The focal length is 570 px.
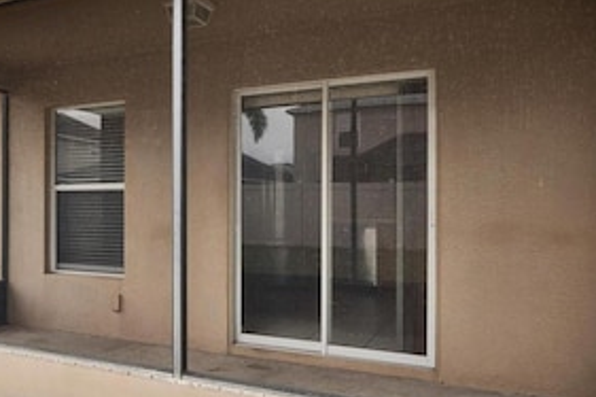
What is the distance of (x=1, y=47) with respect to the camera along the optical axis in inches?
187

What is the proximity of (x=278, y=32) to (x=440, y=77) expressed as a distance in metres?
1.26

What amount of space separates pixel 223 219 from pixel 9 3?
2.28 metres

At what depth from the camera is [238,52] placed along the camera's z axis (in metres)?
4.74

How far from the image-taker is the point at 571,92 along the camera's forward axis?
13.4ft

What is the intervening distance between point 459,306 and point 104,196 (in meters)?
3.29

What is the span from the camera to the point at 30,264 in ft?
18.0

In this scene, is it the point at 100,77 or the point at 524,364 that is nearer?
the point at 524,364

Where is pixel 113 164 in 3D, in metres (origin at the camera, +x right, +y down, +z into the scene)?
(-1.81, -0.33, 5.35)

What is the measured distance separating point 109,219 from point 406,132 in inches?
113

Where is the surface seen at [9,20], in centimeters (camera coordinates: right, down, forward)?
(-221, -136, 410)

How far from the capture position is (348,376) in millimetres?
4211

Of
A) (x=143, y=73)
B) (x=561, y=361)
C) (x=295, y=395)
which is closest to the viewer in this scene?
(x=295, y=395)

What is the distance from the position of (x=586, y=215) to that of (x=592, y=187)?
18 centimetres

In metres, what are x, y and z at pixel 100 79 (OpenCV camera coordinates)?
(-1.92, -1.14, 5.31)

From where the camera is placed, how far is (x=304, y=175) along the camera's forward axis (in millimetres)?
4616

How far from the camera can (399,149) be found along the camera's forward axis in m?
4.43

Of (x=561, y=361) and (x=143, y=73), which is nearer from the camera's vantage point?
(x=561, y=361)

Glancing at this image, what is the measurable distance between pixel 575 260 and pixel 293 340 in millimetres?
2051

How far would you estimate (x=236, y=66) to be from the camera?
15.7 ft

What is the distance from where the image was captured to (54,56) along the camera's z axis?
5060 millimetres

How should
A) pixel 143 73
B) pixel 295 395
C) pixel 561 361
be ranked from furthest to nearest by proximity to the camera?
pixel 143 73
pixel 561 361
pixel 295 395

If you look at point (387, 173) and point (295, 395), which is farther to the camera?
point (387, 173)
